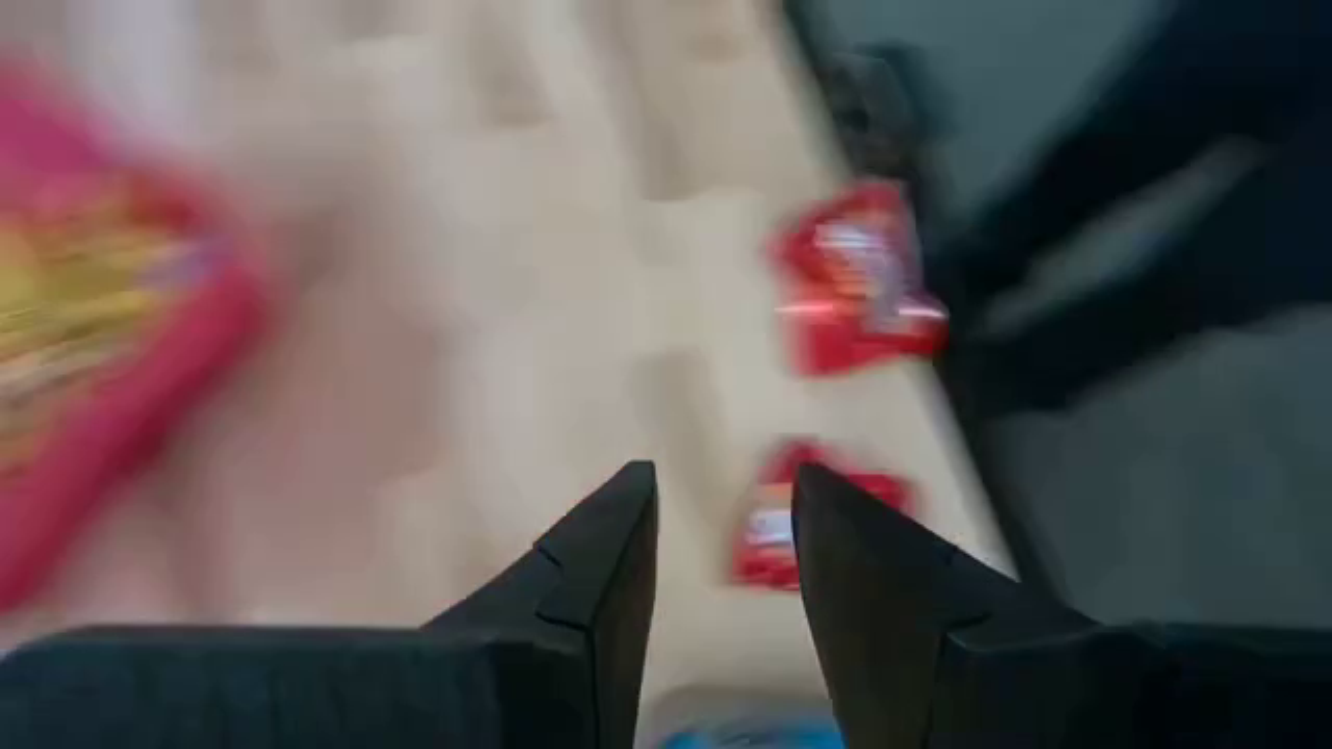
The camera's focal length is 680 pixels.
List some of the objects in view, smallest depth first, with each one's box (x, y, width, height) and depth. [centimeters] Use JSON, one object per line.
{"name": "red snack packet", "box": [0, 62, 268, 550], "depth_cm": 25.9}
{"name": "red snack packet", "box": [774, 181, 173, 196], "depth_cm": 31.3}

